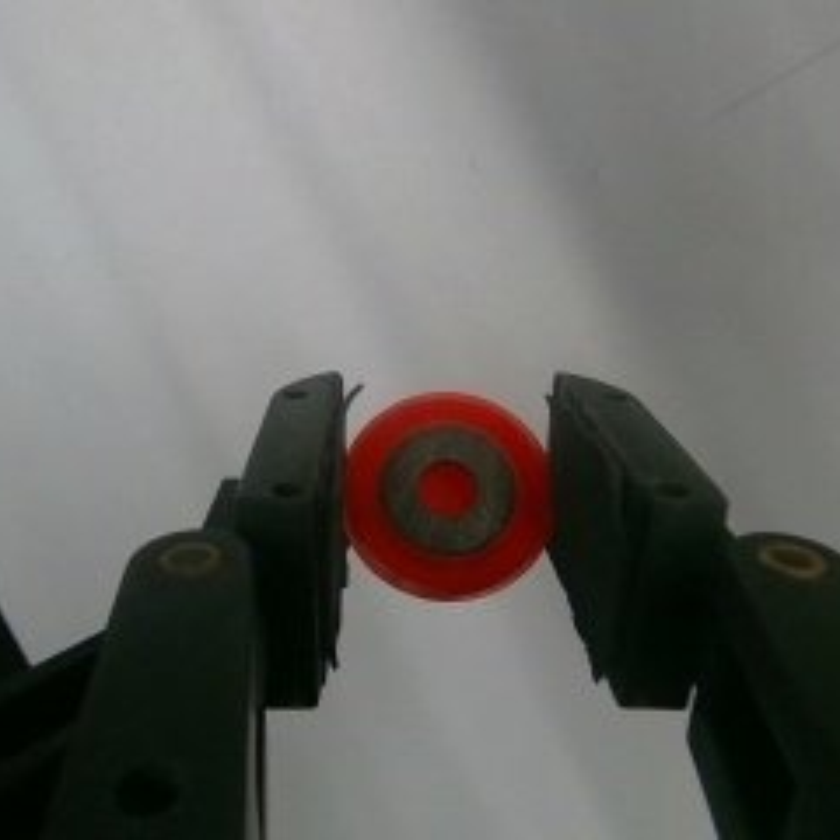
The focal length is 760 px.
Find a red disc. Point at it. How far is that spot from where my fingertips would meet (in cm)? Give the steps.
Where the fingertips would meet: at (447, 464), depth ≈ 11.2 cm
Red disc: at (442, 575), depth ≈ 8.7 cm
Forward = object depth - fingertip depth = 8.7 - 11.2 = -2.5 cm
Right of the fingertips ≈ -0.2 cm
Down from the fingertips ≈ 1.1 cm
Straight-line distance = √(forward² + right² + down²) = √((-2.5)² + (-0.2)² + 1.1²) = 2.7 cm
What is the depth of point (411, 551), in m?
0.088
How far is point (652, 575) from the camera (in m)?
0.071
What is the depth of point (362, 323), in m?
0.184
